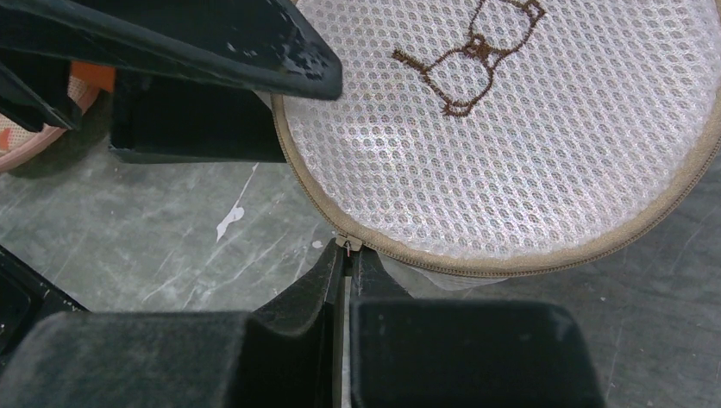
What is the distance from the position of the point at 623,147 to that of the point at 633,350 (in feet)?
0.497

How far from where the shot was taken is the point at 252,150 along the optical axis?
16.6 cm

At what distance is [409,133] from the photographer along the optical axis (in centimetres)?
13.3

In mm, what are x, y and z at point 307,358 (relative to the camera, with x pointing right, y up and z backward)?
(-7, -20, -48)

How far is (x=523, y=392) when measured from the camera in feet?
0.095

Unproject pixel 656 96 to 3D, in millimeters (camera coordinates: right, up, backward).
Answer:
(95, 34, -116)

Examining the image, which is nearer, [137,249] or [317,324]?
[317,324]

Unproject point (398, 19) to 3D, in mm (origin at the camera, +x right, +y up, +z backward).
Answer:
(13, 66, -132)

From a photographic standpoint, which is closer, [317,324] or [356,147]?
[317,324]

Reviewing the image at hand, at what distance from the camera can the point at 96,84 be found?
33.7 cm

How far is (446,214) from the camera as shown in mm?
126

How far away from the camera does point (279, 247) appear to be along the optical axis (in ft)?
0.953

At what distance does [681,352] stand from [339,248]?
0.207 meters

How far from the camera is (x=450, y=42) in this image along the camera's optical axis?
13.3 cm

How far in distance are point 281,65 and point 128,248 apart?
30.9cm

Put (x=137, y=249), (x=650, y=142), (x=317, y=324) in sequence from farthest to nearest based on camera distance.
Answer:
(x=137, y=249)
(x=650, y=142)
(x=317, y=324)

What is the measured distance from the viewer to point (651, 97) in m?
0.116

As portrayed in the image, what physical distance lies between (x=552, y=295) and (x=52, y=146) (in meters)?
0.502

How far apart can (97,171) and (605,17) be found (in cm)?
43.1

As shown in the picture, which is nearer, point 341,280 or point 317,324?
point 317,324

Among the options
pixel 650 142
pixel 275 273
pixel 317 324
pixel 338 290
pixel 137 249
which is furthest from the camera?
pixel 137 249

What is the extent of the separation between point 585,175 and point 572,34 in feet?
0.165

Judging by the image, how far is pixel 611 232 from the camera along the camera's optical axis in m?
0.114
